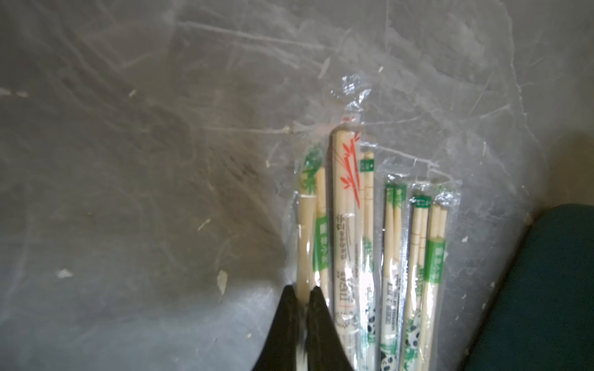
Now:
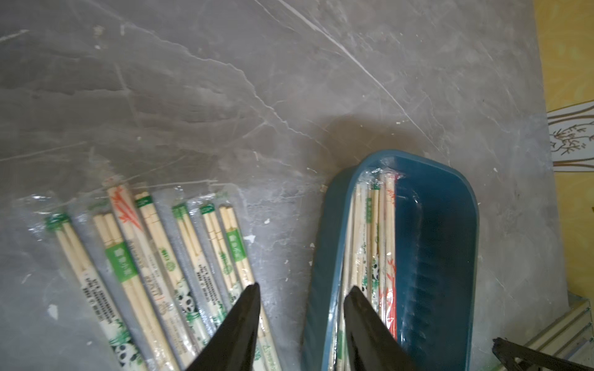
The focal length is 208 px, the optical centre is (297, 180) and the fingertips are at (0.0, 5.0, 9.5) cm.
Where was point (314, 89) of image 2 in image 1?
[566, 83]
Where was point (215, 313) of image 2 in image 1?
[389, 341]
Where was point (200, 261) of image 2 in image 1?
[397, 270]
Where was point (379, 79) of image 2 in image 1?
out of view
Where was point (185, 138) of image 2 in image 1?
[426, 92]
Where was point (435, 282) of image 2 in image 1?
out of view
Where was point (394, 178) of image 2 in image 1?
out of view
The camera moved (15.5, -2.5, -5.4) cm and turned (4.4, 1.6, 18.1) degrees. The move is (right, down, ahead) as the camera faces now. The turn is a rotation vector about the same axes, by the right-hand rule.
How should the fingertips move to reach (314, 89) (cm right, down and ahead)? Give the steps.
In image 1: (566, 83)
Lens distortion: small
Without the rotation = (566, 83) rotated by (-4.4, -1.6, -18.1) degrees = (503, 33)
Disparity in x = 503 - 314 = 189 px
Pixels from centre = 503 - 297 = 206 px
Depth = (focal length · move right - pixels from centre · move ahead) / disparity = (208 · 15.5 - 206 · (-5.4)) / 189 = (3224 - (-1112.4)) / 189 = 4336.4 / 189 = 22.9 cm
Right of the camera ≈ 1.8 cm
Down from the camera ≈ -9.4 cm
Offset = (right, down, depth) - fingertips = (1.8, -9.4, 22.9) - (0.0, 5.0, 9.5) = (1.8, -14.4, 13.4) cm
Between the fingers? no
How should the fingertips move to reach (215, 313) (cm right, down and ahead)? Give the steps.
In image 1: (389, 341)
Lens distortion: small
Without the rotation = (389, 341) rotated by (-4.4, -1.6, -18.1) degrees = (437, 327)
Disparity in x = 437 - 215 = 222 px
Pixels from centre = 437 - 297 = 140 px
Depth = (focal length · move right - pixels from centre · move ahead) / disparity = (208 · 15.5 - 140 · (-5.4)) / 222 = (3224 - (-756)) / 222 = 3980 / 222 = 17.9 cm
Right of the camera ≈ -7.1 cm
Down from the camera ≈ 10.8 cm
Offset = (right, down, depth) - fingertips = (-7.1, 10.8, 17.9) - (0.0, 5.0, 9.5) = (-7.1, 5.8, 8.4) cm
Between the fingers? no
